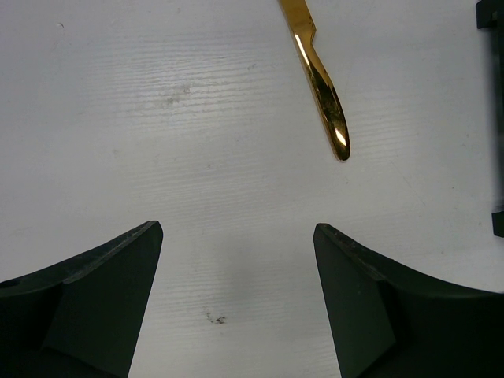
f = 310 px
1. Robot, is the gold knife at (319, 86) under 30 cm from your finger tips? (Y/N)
Y
